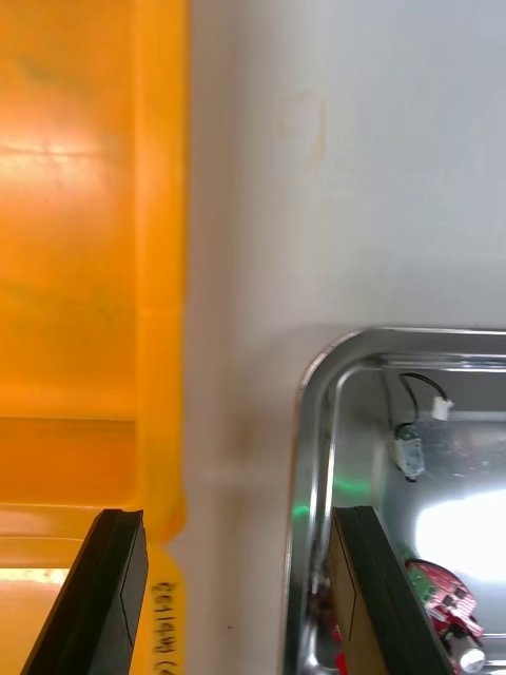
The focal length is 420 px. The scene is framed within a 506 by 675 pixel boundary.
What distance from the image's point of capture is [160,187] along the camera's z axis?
0.135 m

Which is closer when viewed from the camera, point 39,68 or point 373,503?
point 39,68

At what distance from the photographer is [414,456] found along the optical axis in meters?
0.221

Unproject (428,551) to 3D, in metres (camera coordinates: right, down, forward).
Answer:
(0.111, 0.134, 0.246)

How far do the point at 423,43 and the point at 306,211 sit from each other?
0.092m

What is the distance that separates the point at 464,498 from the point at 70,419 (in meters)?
0.228

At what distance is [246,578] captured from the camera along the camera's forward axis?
0.247 metres

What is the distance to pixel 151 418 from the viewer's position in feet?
0.494

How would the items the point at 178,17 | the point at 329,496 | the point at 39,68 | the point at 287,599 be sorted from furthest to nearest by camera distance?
1. the point at 329,496
2. the point at 287,599
3. the point at 39,68
4. the point at 178,17

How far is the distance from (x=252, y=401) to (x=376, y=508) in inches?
3.88

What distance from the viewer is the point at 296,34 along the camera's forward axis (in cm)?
18.7

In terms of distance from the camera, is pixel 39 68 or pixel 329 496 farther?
pixel 329 496

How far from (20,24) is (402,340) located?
0.219 m

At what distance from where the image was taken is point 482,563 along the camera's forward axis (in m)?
0.249

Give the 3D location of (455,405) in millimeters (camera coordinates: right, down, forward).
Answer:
(117, 43, 226)

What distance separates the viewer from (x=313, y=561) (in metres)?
0.243

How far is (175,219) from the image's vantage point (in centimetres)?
13.7

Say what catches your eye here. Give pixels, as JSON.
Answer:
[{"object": "black cable", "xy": [414, 400]}]
